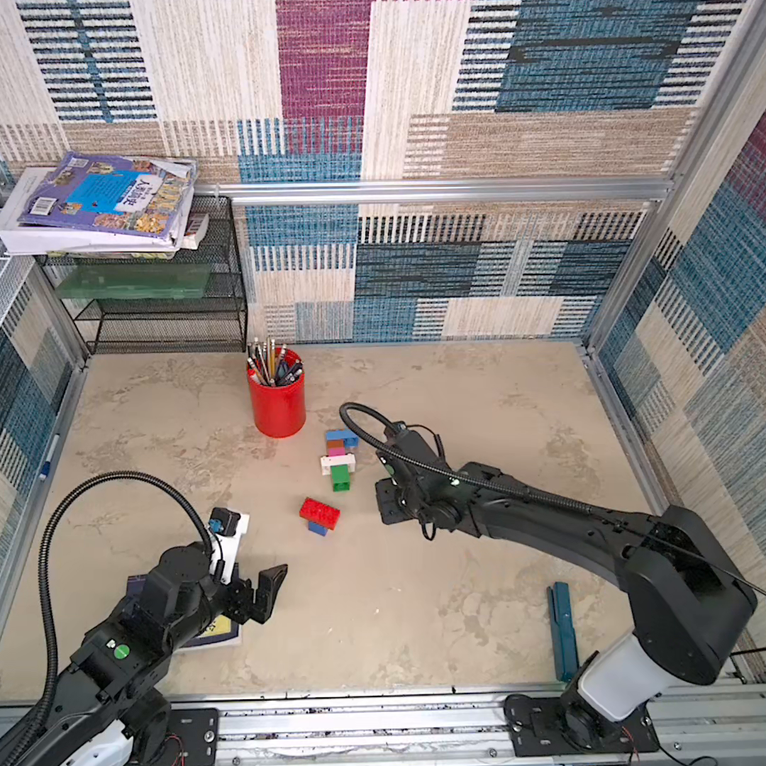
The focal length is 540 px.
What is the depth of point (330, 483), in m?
0.999
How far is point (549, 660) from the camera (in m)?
0.812
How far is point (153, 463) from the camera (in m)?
1.052
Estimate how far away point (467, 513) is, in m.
0.618
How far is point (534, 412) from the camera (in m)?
1.116
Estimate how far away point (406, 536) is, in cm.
94.1
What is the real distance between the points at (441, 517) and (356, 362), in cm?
61.1
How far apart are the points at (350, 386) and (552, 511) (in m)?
0.653
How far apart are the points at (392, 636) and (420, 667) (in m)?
0.058
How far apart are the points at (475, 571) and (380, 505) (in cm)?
23.8
